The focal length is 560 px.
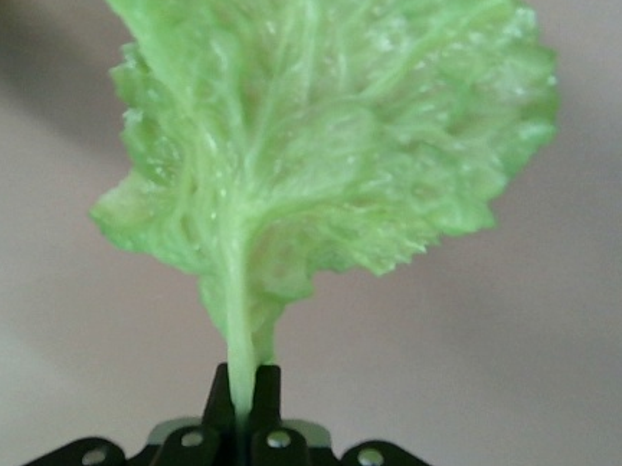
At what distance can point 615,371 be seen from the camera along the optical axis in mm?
276

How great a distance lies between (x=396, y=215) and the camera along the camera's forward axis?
0.435 ft

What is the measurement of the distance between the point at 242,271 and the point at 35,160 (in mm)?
193

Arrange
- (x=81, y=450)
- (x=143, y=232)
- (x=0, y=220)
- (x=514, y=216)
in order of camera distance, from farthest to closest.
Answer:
(x=0, y=220) → (x=514, y=216) → (x=143, y=232) → (x=81, y=450)

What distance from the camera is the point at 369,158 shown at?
0.12 metres

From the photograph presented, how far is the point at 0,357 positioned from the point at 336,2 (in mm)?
344

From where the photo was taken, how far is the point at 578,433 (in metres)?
0.30

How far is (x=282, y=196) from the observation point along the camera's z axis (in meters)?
0.12

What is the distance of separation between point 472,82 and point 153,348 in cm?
26.2

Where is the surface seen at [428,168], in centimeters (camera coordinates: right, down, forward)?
(2.6, -1.4, 12.4)

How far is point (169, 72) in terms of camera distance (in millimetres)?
117

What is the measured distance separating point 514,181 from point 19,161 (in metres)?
0.24

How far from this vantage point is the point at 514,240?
24.9 centimetres

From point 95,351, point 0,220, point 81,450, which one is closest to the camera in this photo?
point 81,450

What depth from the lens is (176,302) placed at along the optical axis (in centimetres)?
30.5

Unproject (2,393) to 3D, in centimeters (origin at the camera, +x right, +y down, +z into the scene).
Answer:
(-21.1, 10.9, 37.7)

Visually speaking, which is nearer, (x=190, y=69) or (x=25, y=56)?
(x=190, y=69)

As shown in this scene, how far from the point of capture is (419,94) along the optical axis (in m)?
0.12

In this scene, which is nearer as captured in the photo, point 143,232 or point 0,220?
point 143,232

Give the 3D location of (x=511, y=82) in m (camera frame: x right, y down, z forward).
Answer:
(0.044, -0.033, 0.121)

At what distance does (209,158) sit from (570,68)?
0.15 meters

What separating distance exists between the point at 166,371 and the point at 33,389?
106 millimetres

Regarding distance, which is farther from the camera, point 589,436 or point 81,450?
point 589,436
